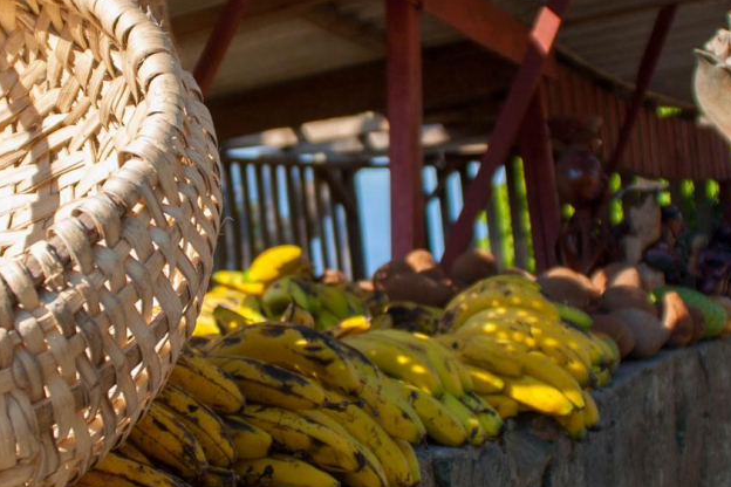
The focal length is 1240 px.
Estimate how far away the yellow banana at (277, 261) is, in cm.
422.3
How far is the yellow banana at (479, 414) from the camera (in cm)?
259.6
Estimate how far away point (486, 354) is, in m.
2.84
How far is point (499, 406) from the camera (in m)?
2.79
